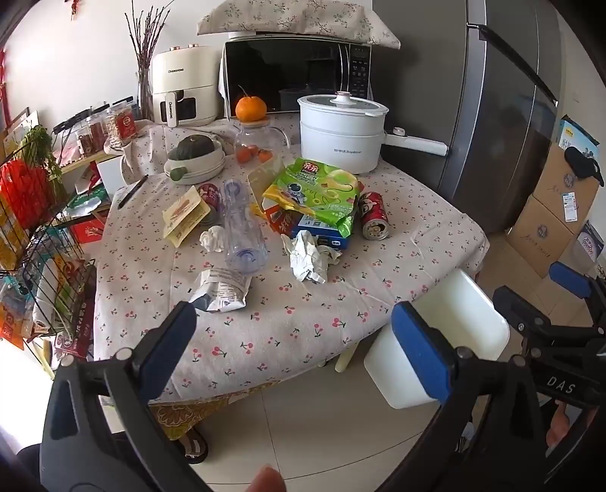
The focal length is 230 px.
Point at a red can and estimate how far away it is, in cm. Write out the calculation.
Position in the image: (375, 226)
Opposite edges: (360, 218), (386, 214)
Size in pixels = √((386 − 360)² + (218 − 214)²) = 26 px
True size ≈ 4.5 cm
Distance = focal length × true size / size in pixels = 230 × 4.5 / 26 = 39.8 cm
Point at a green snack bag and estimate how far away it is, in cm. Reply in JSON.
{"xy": [318, 190], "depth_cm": 41.1}
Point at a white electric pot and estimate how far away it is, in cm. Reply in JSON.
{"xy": [341, 127], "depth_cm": 47.8}
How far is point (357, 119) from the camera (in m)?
0.46
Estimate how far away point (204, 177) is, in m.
0.55
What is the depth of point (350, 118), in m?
0.46
